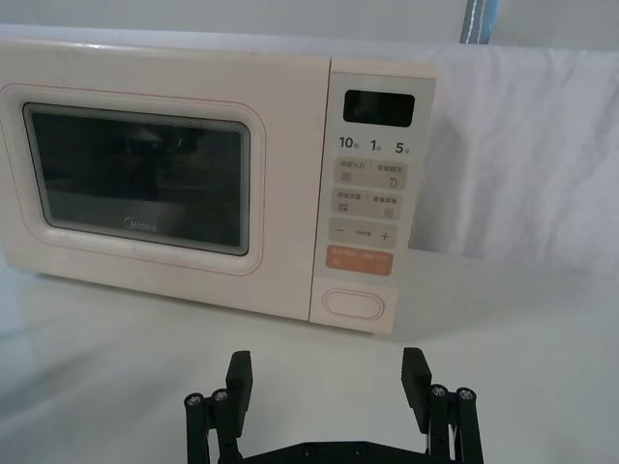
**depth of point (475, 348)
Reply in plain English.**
Point (475, 348) sits 378 mm from the camera.

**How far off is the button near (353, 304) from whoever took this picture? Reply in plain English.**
The button near (353, 304) sits 357 mm from the camera.

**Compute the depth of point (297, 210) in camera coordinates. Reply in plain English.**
Measured from the camera, point (297, 210) is 335 mm away.

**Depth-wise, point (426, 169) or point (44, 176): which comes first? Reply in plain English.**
From the camera's viewpoint, the closer of point (426, 169) and point (44, 176) is point (44, 176).

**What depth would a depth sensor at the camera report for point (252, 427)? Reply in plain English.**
From the lens, point (252, 427) is about 275 mm away.

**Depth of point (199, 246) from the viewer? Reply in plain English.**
Measured from the camera, point (199, 246) is 376 mm away.

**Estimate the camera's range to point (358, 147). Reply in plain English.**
The range from the camera to point (358, 147) is 304 mm.

